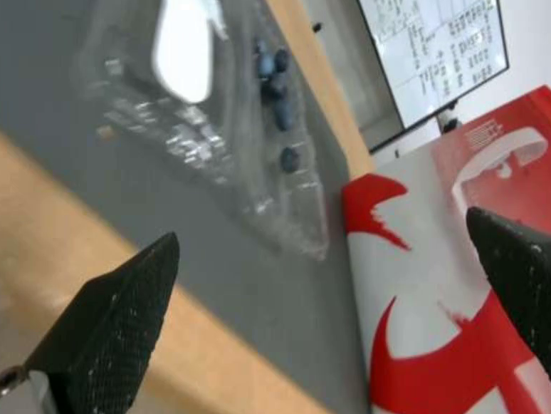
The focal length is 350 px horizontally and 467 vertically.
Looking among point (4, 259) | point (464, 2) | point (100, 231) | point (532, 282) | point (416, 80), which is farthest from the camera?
point (416, 80)

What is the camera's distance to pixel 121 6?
21.4 cm

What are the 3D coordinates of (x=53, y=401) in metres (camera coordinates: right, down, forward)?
(-0.042, 0.027, 0.067)

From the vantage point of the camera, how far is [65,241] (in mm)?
144

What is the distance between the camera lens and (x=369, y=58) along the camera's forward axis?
121.48 inches

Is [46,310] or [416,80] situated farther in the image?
[416,80]

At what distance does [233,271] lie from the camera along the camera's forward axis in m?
0.236

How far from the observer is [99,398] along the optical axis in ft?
0.246

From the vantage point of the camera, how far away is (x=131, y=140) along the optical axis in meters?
0.190

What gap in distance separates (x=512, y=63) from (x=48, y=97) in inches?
132.76

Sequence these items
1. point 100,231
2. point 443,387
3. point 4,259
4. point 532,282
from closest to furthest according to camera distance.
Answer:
point 532,282 < point 4,259 < point 100,231 < point 443,387

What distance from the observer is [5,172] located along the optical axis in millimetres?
132

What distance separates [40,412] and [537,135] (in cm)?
45.4

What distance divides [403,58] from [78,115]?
2.981 m

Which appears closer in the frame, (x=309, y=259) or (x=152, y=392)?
(x=152, y=392)

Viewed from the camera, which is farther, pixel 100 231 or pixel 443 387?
pixel 443 387

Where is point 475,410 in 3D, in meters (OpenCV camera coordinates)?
(0.190, 0.145, 0.320)

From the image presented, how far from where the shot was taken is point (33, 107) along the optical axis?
0.149 m

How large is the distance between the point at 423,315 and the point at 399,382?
6.1cm

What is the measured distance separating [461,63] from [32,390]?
3215mm

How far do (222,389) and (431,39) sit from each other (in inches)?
116.43

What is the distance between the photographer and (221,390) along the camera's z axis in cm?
19.4

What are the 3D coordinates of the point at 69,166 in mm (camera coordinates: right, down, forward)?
(-90, -13, 155)
